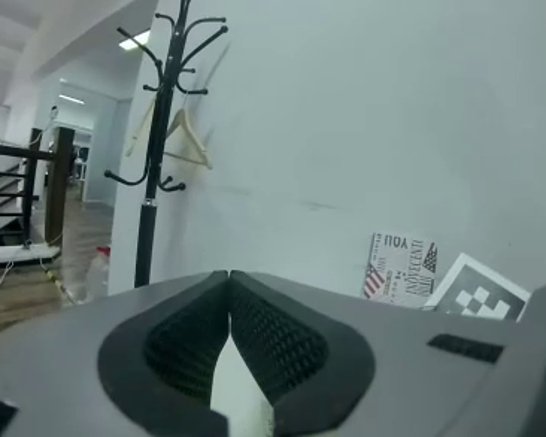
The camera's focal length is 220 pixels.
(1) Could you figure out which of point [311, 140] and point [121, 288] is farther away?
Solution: Point [121, 288].
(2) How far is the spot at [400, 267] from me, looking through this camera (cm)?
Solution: 57.2 centimeters.
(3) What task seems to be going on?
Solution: Unclear; no object is clearly being handled.
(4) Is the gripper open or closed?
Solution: Closed, with the fingertips touching.
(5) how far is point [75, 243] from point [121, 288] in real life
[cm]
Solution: 177.0 centimeters.
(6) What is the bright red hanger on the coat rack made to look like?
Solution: The hanger isn't red; it's a pale wood colour.
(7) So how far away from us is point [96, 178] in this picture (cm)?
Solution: 353.6 centimeters.
